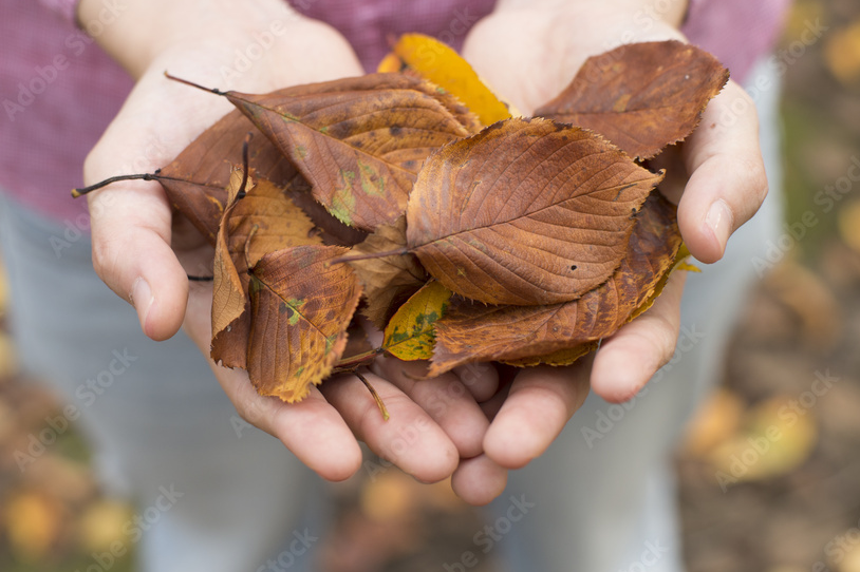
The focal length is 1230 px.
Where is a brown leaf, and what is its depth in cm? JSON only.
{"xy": [358, 139], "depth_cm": 34.4}
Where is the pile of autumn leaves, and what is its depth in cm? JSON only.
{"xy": [438, 212], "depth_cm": 32.6}
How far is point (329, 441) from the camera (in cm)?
30.6
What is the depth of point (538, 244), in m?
0.328
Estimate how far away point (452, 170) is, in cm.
33.0
